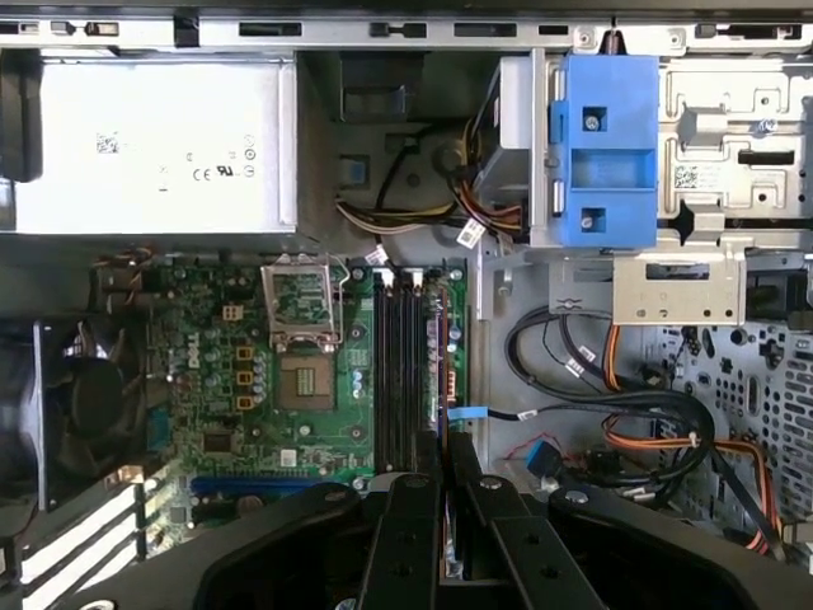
The estimated depth of the power supply from the camera is 22.4 cm.
At its longest, the power supply measures roughly 11.5 cm.
The estimated width of the power supply is 7.5 cm.
Looking through the camera, the blue drive bracket is about 21.6 cm away.
